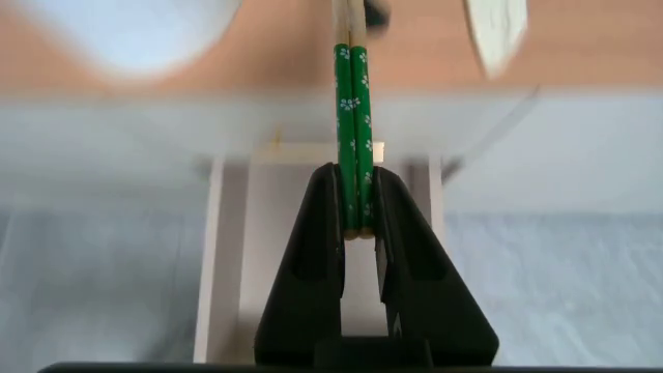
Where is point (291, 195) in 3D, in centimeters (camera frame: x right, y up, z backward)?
(-7.1, -1.9, -63.2)

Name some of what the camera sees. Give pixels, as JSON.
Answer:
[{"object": "chopsticks", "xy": [350, 93]}]

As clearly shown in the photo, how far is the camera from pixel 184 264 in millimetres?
978

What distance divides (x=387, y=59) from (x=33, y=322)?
1.263 metres

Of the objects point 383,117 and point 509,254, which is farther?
point 509,254

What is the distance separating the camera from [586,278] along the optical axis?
0.911 metres

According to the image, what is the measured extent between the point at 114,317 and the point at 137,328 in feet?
0.258

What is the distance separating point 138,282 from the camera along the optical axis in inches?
38.73

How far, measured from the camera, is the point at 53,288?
100.4 centimetres

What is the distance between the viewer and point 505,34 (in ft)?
0.787

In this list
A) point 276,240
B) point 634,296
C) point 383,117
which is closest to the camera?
point 383,117

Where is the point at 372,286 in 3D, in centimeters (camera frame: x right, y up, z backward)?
(7.1, -17.0, -57.0)

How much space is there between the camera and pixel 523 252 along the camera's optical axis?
0.926 metres

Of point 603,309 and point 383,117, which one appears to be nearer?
point 383,117

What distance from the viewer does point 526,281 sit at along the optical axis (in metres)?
0.940

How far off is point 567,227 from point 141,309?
1.200m

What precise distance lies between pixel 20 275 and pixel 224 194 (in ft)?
3.107

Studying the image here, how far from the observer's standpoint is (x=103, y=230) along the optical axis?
1014mm
